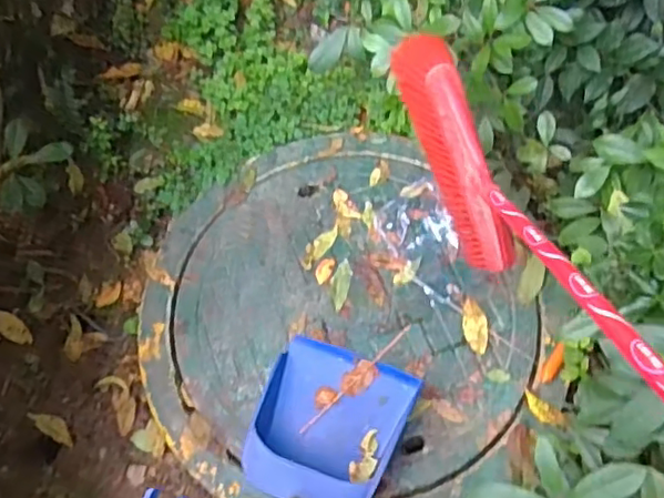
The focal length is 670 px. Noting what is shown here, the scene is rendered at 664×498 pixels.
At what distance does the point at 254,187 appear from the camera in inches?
59.84

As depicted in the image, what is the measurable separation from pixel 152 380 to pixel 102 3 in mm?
1187

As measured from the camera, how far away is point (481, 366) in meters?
1.301

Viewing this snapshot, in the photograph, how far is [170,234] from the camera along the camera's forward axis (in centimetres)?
150.8

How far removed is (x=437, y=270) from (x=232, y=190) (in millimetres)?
491

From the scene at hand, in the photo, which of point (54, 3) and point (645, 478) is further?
point (54, 3)

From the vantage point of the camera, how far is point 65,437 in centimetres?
136.4

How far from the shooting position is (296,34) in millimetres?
1934

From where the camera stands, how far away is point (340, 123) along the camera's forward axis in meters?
1.635

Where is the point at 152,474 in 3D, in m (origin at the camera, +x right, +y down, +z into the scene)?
(-0.334, 0.421, 1.272)

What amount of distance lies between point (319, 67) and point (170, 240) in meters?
0.500

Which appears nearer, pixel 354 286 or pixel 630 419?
pixel 630 419

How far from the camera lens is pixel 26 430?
1.341 meters

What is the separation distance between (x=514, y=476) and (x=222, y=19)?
1.371 metres

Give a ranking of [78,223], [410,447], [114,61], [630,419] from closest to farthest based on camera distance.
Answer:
[630,419], [410,447], [78,223], [114,61]

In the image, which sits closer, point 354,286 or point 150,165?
point 354,286

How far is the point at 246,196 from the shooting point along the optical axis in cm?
151.2

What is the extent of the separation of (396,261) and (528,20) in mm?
530

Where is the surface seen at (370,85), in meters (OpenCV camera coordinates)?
(0.098, -0.406, 1.682)

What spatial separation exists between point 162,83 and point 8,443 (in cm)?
99.6

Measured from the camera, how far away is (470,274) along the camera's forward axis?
1.390 m

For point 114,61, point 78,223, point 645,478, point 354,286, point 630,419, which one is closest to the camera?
point 645,478

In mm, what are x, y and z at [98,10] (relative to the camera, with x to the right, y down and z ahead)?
(-667, -681, 1953)
